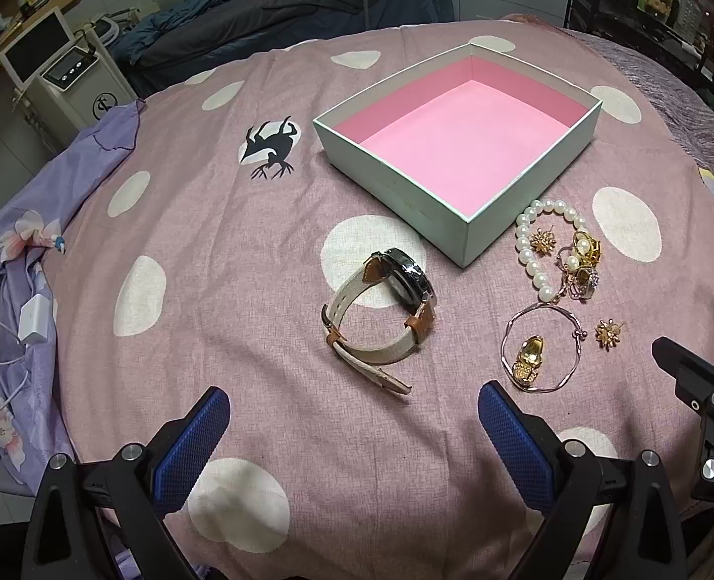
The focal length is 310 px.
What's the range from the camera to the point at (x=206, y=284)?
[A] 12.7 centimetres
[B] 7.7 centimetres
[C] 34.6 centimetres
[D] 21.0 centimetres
D
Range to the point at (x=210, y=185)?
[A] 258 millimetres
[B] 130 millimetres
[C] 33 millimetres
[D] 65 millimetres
A
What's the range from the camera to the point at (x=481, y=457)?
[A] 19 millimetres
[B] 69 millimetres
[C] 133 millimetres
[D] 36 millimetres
C
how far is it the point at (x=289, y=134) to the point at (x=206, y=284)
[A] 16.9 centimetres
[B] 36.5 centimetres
A
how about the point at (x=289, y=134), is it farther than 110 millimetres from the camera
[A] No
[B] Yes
B
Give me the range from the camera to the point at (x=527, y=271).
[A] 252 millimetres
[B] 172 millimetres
B
